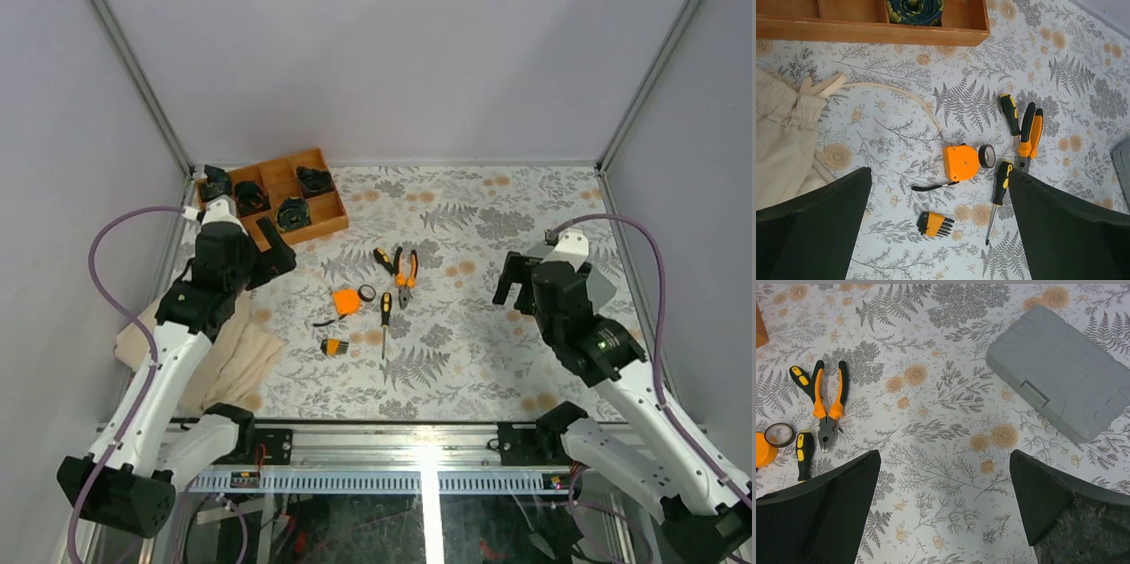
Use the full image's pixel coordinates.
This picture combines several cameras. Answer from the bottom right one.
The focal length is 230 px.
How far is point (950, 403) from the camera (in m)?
0.379
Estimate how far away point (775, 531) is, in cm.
5.9
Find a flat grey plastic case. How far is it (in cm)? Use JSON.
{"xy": [1059, 371], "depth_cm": 31.8}
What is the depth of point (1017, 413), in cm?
36.2
